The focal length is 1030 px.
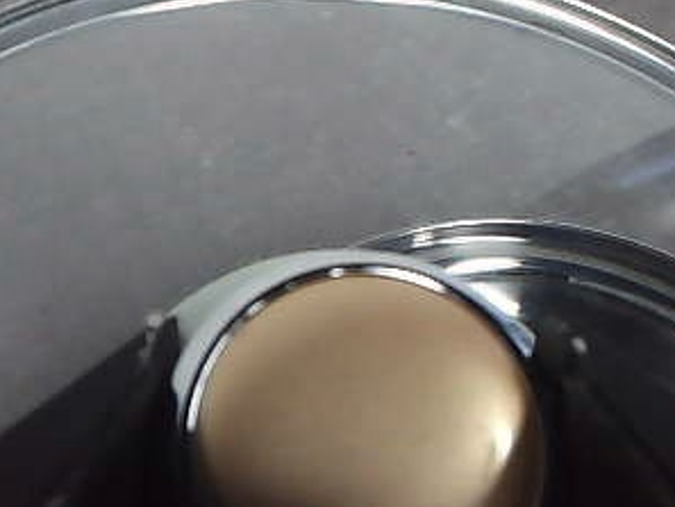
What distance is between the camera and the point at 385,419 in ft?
0.362

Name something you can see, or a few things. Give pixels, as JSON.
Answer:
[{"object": "glass lid", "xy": [71, 185]}]

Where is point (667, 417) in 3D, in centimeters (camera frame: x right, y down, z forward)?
(3.2, 1.6, 10.2)

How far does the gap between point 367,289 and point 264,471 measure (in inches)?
0.88

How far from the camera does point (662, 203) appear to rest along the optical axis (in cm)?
23.6

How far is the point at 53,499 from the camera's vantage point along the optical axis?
91 mm

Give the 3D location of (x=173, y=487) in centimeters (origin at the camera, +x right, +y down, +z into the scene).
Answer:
(-1.8, 2.5, 11.6)

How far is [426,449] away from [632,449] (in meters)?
0.022

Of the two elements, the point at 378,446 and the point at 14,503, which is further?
the point at 378,446

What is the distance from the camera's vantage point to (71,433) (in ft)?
0.332

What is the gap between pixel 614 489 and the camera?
10.4cm

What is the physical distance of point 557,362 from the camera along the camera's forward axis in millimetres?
118

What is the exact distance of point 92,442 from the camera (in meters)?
0.100

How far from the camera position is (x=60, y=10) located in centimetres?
20.4

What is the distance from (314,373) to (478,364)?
0.058 feet

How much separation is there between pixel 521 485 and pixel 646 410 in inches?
0.62
